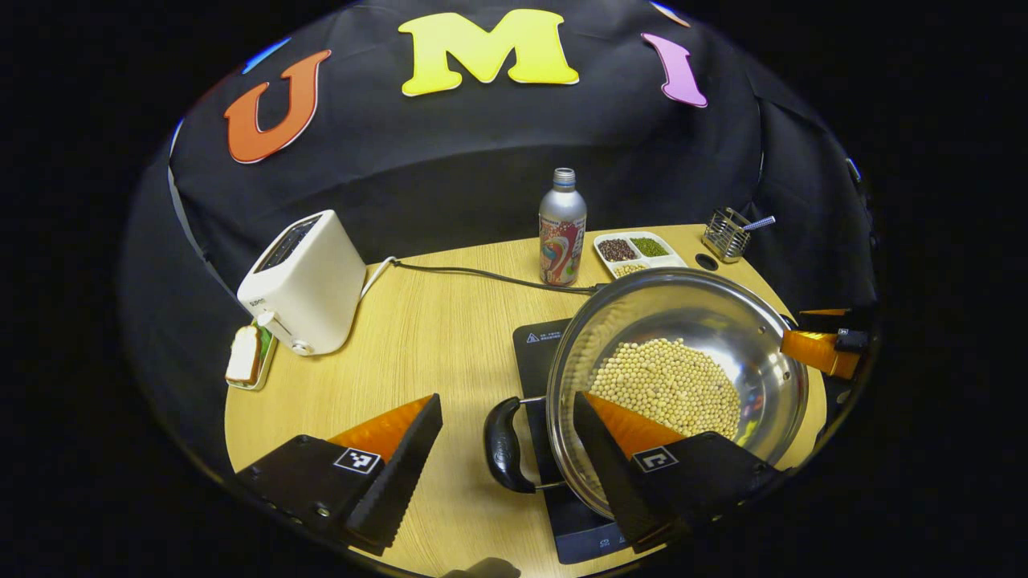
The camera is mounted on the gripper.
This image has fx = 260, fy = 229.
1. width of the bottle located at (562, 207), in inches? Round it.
2 in
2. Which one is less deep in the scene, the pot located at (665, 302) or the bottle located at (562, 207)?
the pot
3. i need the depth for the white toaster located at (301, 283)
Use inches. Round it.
9 in
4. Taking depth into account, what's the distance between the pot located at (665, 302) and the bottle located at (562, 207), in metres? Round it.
0.17 m
